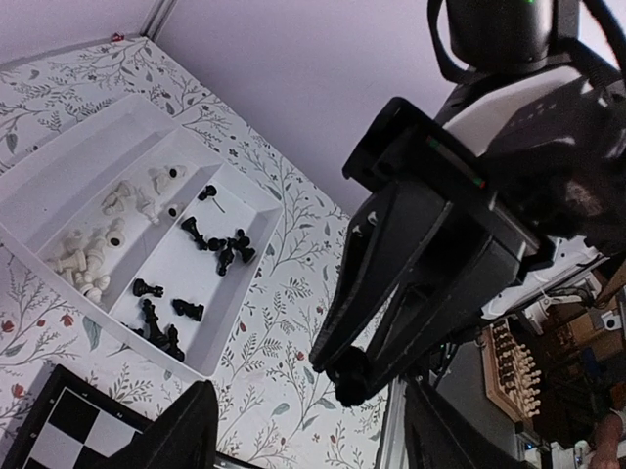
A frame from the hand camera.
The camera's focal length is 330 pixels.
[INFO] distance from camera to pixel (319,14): 49.0 centimeters
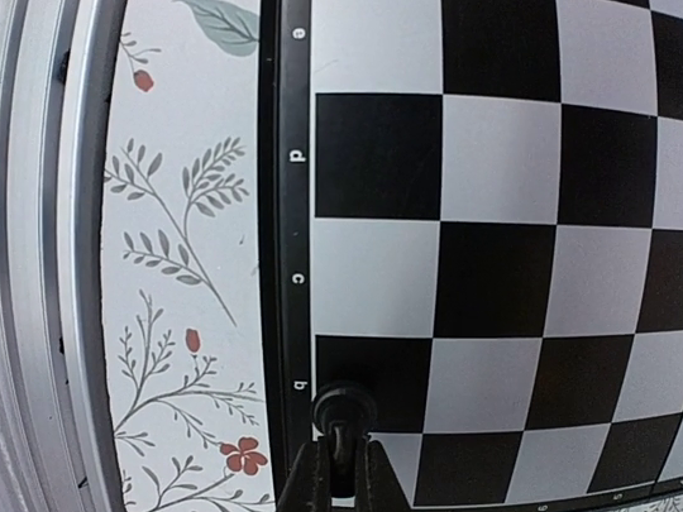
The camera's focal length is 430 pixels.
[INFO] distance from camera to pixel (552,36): 9.2 centimeters
